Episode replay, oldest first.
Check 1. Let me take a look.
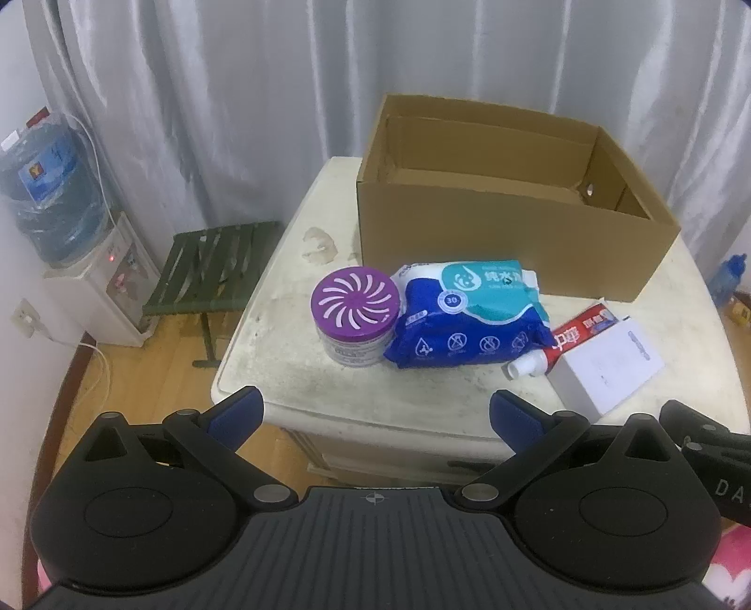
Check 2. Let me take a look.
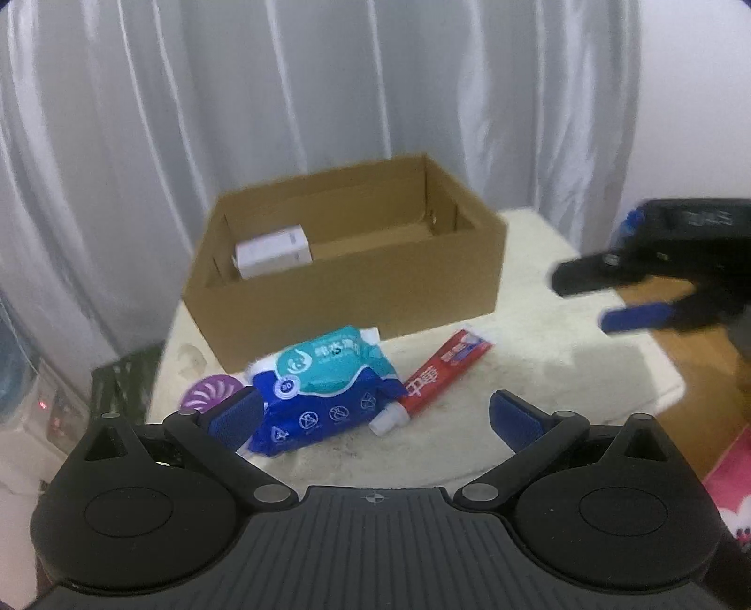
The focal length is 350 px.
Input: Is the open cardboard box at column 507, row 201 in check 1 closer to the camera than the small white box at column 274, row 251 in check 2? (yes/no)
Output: yes
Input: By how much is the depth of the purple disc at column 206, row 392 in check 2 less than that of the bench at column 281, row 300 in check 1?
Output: 5.2 cm
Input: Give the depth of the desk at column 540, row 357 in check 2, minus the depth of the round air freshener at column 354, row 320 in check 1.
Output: 5.7 cm
